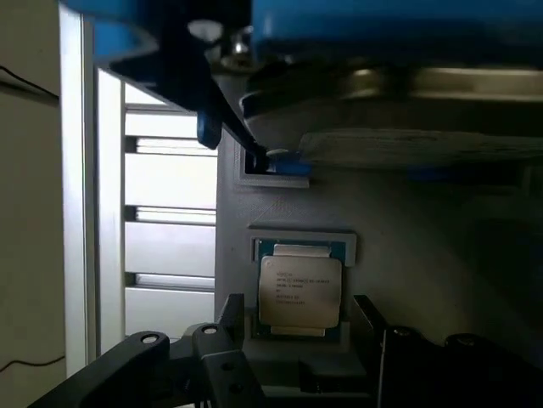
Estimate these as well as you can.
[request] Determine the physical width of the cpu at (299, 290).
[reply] Around 0.042 m.
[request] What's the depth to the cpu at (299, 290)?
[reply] Around 0.170 m.
